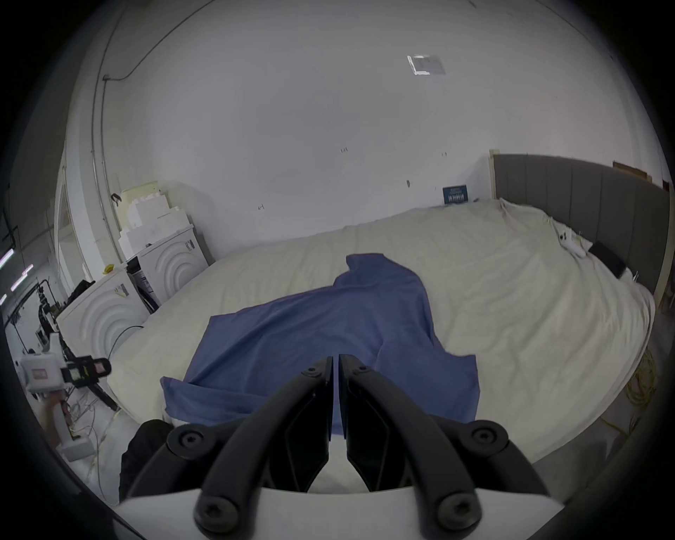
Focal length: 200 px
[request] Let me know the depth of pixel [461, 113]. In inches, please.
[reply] 33.2in
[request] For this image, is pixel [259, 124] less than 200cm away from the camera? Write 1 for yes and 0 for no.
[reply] 1
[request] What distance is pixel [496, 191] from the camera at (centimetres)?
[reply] 93.7cm
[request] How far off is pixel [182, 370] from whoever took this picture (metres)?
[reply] 0.393m
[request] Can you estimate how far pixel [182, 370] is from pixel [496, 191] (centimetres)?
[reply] 170.7cm
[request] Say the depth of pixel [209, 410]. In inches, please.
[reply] 10.8in
